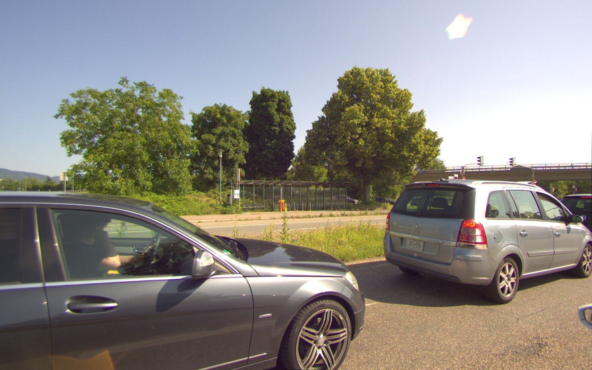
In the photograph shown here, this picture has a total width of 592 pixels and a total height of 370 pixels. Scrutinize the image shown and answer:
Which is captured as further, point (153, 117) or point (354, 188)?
point (354, 188)

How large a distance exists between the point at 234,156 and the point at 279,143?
5.91 m

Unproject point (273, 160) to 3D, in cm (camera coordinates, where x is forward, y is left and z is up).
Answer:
(3317, 269, 286)

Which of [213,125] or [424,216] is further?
[213,125]

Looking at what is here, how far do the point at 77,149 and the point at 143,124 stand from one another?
667 cm

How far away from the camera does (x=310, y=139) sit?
30867 millimetres

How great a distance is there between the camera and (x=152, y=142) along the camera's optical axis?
25.5m

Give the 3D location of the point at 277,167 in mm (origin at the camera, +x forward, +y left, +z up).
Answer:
(34277, 2376, 2089)

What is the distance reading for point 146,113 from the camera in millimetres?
27006

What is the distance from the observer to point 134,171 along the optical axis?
900 inches

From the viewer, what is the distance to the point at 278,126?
3275 centimetres

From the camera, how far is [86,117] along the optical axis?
874 inches

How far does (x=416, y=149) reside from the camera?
91.5 feet

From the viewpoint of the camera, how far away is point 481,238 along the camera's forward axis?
394cm

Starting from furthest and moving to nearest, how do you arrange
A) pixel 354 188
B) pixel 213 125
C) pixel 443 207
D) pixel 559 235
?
pixel 354 188 → pixel 213 125 → pixel 559 235 → pixel 443 207

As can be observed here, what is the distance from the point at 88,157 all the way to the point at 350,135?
22864 mm

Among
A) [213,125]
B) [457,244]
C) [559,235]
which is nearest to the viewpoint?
[457,244]

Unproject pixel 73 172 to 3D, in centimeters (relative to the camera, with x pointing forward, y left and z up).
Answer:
(2243, 1660, 104)

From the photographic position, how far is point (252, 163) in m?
40.8

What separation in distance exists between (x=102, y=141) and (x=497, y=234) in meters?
26.1

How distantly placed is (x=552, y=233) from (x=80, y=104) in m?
27.1

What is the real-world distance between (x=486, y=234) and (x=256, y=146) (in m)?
30.5

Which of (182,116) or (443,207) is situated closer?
(443,207)
